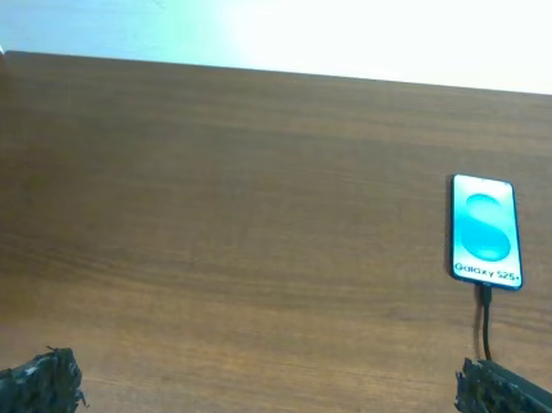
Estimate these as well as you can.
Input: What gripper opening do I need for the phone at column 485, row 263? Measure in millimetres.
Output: ~77 millimetres.
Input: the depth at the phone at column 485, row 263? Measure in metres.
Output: ~0.465 metres.
